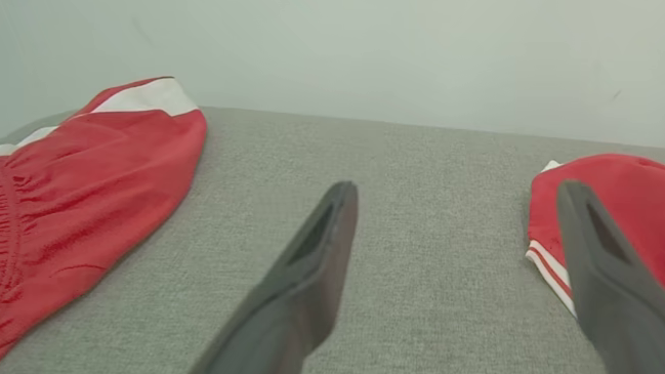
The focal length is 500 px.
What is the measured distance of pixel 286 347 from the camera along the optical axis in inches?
3.16

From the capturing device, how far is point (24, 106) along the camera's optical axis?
74.8 centimetres

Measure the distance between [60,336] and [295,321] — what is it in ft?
0.722

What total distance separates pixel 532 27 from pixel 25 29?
0.623 m

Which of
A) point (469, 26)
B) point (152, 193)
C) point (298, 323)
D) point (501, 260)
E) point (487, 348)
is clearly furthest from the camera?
point (469, 26)

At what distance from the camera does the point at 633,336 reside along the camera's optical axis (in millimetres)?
65

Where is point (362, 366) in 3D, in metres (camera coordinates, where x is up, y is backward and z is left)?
(-0.083, -0.231, -0.015)

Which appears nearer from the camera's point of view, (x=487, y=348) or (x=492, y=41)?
(x=487, y=348)

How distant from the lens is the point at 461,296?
0.259 metres

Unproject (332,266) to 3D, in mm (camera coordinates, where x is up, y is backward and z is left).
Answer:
(-15, -92, -1)

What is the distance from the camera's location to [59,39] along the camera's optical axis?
0.696 m

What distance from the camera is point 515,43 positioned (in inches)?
22.89

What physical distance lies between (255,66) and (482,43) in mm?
285

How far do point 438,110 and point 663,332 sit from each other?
1.956 ft

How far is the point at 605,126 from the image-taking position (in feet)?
1.976

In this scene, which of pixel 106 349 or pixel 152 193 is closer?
pixel 106 349

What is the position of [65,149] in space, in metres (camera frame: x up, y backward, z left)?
(0.024, -0.352, 0.162)

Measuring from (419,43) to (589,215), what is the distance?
553mm

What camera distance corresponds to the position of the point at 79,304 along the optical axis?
0.915 feet

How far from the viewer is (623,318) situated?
0.068 m

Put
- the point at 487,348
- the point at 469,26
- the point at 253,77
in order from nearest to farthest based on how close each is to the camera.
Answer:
the point at 487,348 < the point at 469,26 < the point at 253,77

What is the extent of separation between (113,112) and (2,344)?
0.193 metres

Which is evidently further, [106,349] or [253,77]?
[253,77]
